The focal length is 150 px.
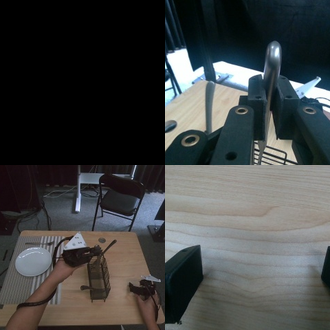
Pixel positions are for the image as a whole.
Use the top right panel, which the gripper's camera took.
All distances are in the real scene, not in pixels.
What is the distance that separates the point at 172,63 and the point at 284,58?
4.868 feet

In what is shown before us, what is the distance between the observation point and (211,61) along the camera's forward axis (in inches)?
61.01

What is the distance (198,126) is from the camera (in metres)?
0.46

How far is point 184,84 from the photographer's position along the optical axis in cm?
160.2

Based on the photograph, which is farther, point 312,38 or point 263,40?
point 263,40

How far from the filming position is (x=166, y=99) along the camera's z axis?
1447mm

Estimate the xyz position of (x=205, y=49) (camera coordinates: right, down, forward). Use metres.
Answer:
(-0.401, -0.312, 1.431)

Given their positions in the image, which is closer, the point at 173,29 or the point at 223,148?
the point at 223,148

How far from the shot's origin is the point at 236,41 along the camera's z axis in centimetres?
145.4

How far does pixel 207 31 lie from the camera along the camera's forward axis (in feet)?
4.63

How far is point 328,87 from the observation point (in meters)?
1.22

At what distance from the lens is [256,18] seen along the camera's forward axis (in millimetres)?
1231

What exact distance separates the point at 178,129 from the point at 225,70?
1368 millimetres

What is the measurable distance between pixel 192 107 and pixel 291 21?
0.95m

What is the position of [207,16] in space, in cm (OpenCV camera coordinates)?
(-35.9, -59.9, 136.2)

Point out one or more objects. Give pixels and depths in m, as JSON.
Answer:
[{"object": "grey metal utensil handle", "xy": [271, 73], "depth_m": 0.084}]

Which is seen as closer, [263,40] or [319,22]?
[319,22]

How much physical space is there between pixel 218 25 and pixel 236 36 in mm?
218
